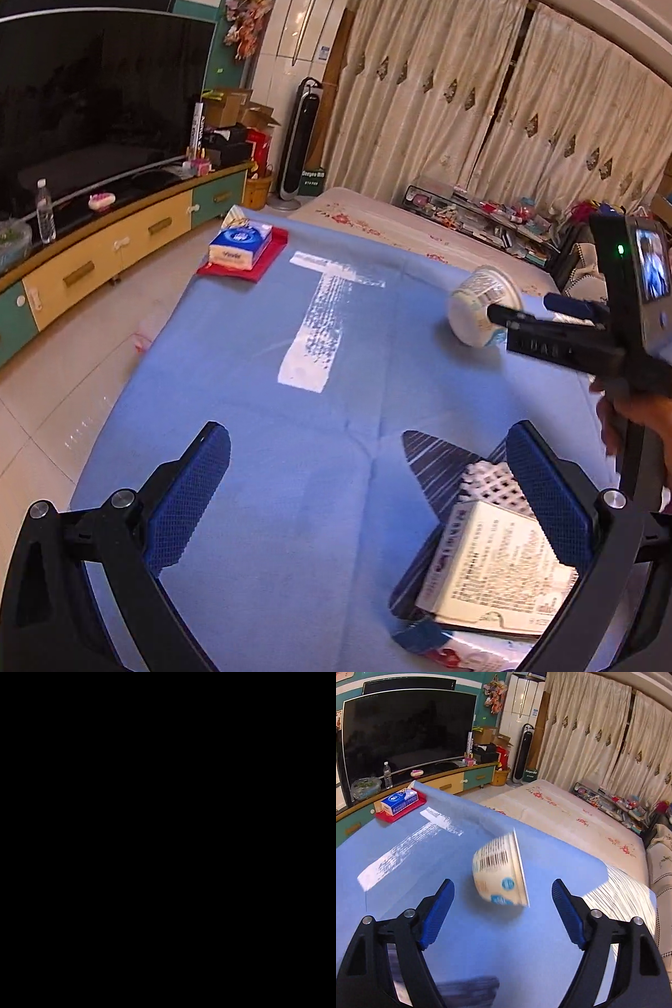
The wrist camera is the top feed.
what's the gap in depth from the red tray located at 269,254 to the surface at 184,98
approximately 985 mm
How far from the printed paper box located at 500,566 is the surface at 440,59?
approximately 2900 mm
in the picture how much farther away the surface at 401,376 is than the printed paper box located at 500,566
approximately 161 mm
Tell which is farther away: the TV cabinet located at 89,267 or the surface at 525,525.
the TV cabinet located at 89,267
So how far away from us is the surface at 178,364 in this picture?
approximately 253 mm
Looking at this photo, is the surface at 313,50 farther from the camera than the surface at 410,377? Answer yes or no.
yes
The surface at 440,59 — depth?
approximately 1869 mm
